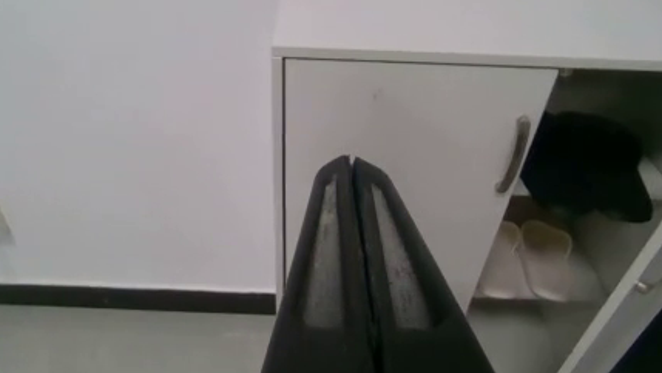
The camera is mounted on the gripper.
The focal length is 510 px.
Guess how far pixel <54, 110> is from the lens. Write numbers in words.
Eight hundred twenty-five millimetres

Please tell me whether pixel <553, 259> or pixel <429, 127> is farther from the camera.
Pixel <553, 259>

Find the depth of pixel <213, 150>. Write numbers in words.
Eight hundred eighty-one millimetres

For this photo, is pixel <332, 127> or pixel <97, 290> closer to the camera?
Pixel <332, 127>

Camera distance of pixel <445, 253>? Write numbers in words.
Six hundred thirty-seven millimetres

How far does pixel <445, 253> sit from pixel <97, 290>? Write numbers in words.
Eight hundred twenty-six millimetres

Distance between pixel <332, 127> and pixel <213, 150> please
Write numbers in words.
Four hundred twenty-nine millimetres

